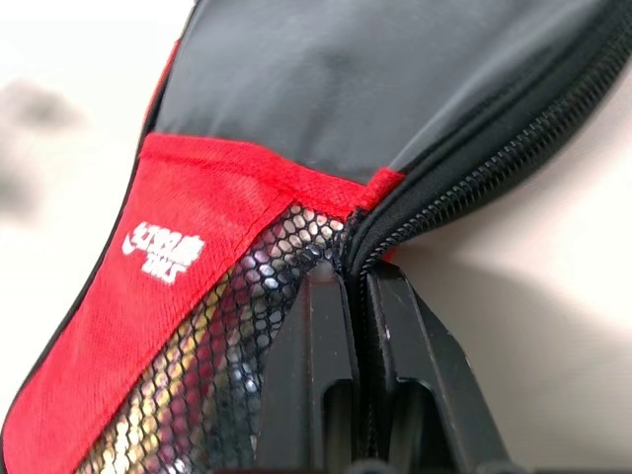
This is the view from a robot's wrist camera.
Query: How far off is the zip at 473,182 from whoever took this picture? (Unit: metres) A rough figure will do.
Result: 0.08 metres, roughly.
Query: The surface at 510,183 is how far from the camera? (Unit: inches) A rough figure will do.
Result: Maybe 3 inches.
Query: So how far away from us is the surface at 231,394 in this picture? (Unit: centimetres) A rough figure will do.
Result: Looks like 10 centimetres.
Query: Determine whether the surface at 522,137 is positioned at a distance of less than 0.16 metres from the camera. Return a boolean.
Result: True
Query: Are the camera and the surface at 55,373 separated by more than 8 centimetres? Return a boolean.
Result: True
